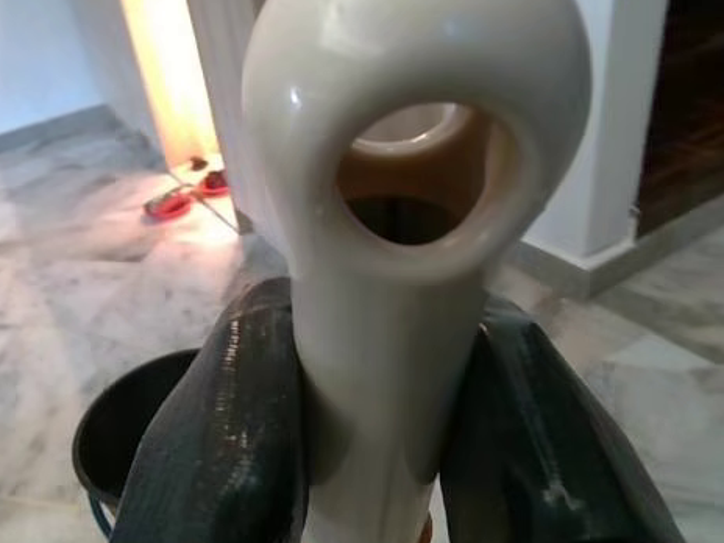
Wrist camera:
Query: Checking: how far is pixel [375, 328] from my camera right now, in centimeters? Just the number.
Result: 6.3
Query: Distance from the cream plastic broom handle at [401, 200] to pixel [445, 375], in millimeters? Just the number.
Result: 20
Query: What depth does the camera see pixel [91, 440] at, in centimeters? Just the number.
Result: 83.1
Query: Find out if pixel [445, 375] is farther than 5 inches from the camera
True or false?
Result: False
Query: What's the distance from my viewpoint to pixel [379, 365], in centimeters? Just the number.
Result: 6.7
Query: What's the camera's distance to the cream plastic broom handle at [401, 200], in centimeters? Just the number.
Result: 6.9
